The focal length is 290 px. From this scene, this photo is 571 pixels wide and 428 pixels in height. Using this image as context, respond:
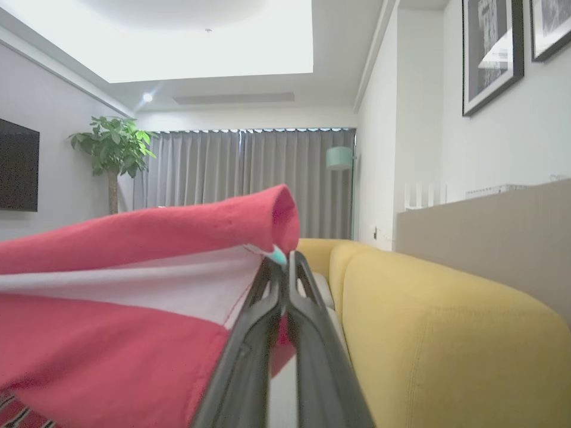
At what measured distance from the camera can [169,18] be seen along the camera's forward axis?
232.5 centimetres

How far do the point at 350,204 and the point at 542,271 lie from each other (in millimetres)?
3268

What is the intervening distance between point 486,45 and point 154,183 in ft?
12.703

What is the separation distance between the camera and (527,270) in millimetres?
638

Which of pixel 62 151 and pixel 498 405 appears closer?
pixel 498 405

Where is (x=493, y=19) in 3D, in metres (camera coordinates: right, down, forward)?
(0.874, -0.818, 1.262)

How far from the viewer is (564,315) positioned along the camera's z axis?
0.523 m

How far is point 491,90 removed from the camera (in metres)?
1.266

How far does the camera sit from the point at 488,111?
4.412 ft

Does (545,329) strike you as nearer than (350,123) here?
Yes

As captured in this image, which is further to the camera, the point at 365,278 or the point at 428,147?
the point at 428,147

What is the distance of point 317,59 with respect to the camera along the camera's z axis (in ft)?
9.493

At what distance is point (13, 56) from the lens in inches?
97.72

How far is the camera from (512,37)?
1.126 m

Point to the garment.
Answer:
(78, 333)

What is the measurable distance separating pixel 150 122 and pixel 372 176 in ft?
10.545

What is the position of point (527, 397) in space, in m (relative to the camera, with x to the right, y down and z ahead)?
(0.392, 0.295, 0.438)

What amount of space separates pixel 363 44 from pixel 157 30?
1.735 m
